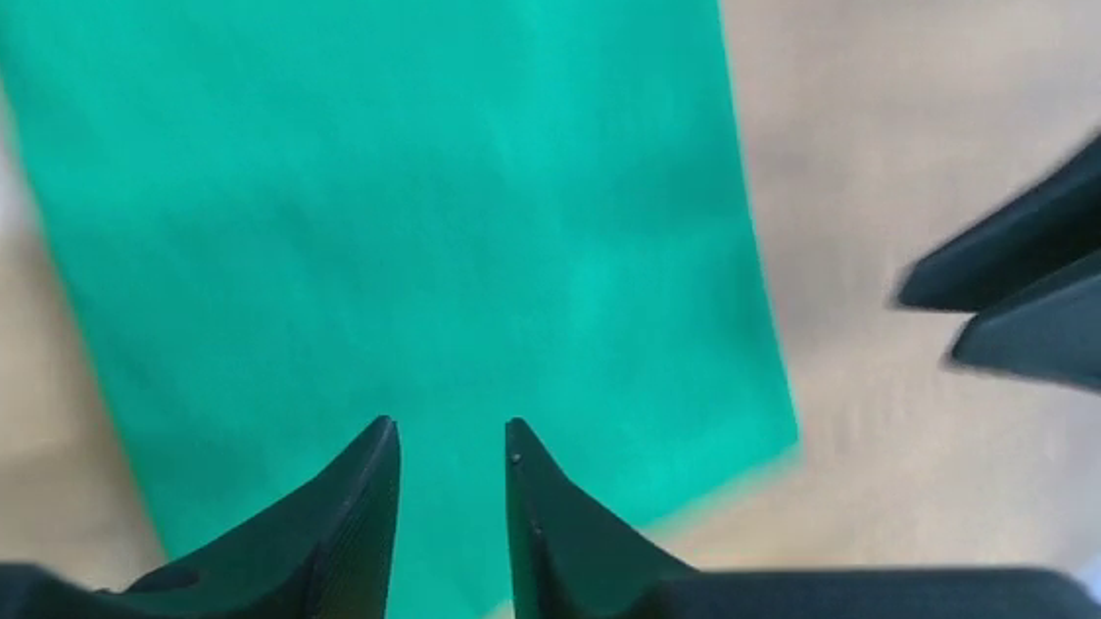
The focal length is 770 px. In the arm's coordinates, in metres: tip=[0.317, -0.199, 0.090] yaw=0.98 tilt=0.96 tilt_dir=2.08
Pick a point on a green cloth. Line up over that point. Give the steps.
Green cloth: pixel (396, 155)
Going straight down, the gripper lands at: (319, 385)
Error right in the image ≈ 0.024 m
Error up in the image ≈ 0.063 m
Image right, in the arm's axes = (cos(yaw), sin(yaw)) = (cos(0.98), sin(0.98)) = (0.557, 0.830)
Image up, in the arm's axes = (-sin(yaw), cos(yaw)) = (-0.830, 0.557)
Move = error right × image right + error up × image up = 0.024 × (0.557, 0.830) + 0.063 × (-0.830, 0.557) = (-0.039, 0.055) m
New position = tip + move = (0.317, -0.199) + (-0.039, 0.055) = (0.278, -0.144) m
Length of the move = √((-0.039)² + 0.055²) = 0.067 m
Lined up already (within 0.02 m)? 0.067 ≥ 0.02, so no
